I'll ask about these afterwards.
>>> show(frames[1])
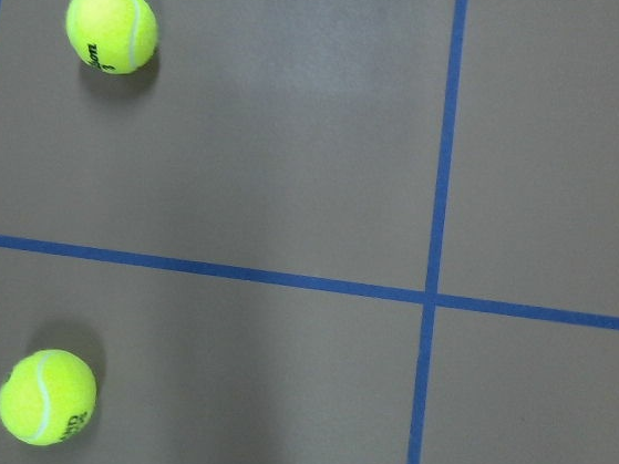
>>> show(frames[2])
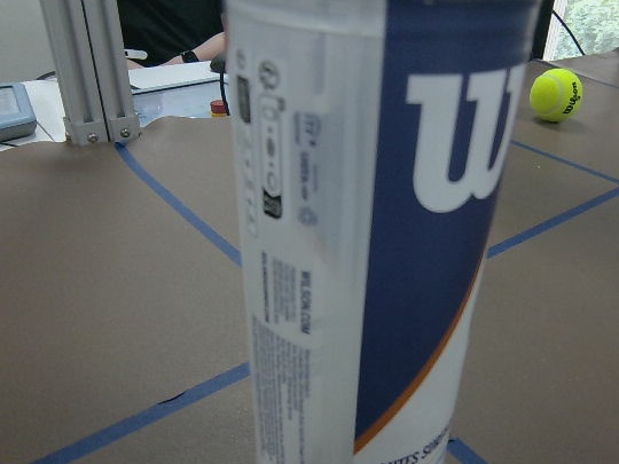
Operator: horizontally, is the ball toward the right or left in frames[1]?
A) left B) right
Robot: A
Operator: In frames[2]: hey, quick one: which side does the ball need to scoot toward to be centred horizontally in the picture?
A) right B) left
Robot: B
